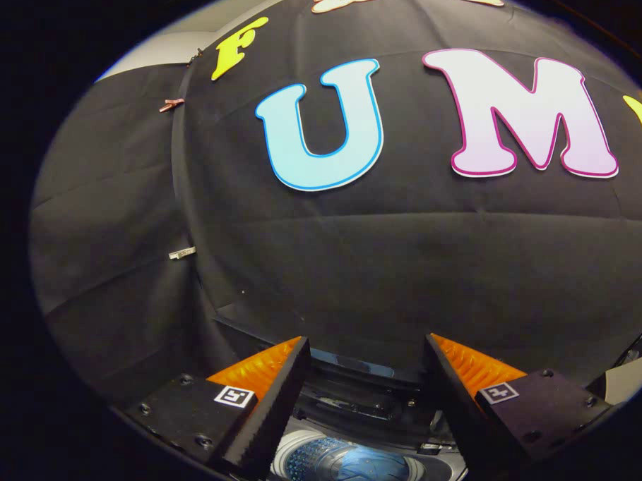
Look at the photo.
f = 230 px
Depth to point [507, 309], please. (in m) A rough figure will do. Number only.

0.32

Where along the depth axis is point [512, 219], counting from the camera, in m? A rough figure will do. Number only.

0.28

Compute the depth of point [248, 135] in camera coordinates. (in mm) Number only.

557

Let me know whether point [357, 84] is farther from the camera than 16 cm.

Yes.

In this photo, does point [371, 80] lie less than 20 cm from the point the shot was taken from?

No.

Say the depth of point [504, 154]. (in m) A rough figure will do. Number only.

0.26

